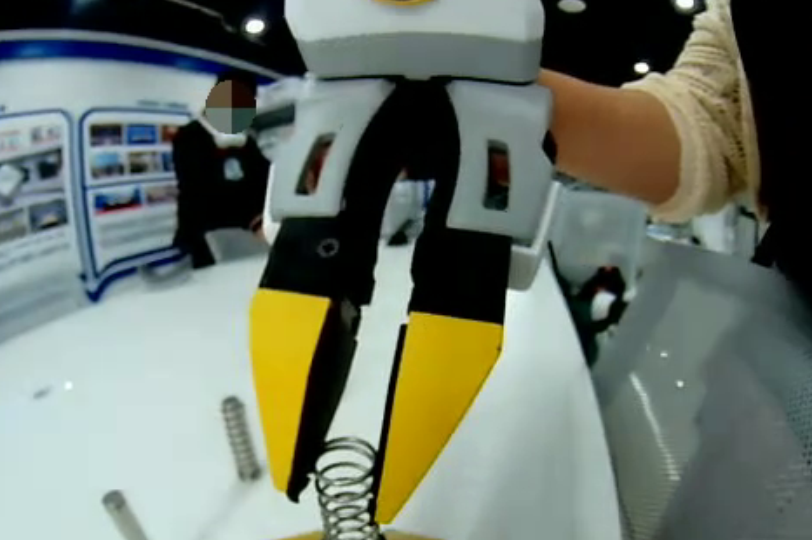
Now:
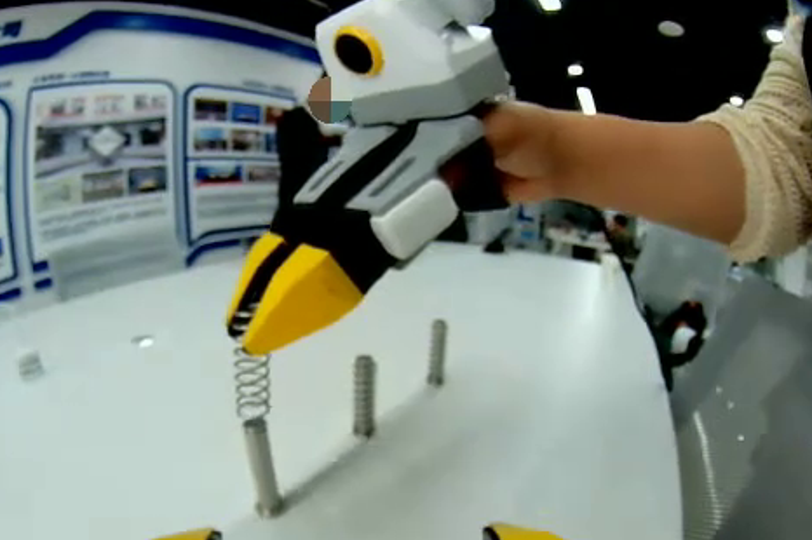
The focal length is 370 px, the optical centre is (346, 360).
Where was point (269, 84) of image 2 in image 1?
[163, 101]
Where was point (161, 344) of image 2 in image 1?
[62, 394]
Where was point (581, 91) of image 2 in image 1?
hidden
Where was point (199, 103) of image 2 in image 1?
[94, 129]
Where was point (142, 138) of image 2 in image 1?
[40, 172]
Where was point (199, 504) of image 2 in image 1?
out of view
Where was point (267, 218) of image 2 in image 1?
[168, 240]
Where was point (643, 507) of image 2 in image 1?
[574, 511]
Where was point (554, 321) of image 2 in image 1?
hidden
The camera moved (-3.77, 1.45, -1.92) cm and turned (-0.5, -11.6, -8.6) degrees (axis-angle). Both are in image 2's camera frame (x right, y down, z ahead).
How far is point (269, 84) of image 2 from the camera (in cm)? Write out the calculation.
Match in image 1: (163, 101)
Lens distortion: too large to triangulate
Estimated depth ≈ 212.6 cm
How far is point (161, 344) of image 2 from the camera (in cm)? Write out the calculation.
Match in image 1: (62, 394)
Lens distortion: too large to triangulate
Estimated depth ≈ 44.0 cm
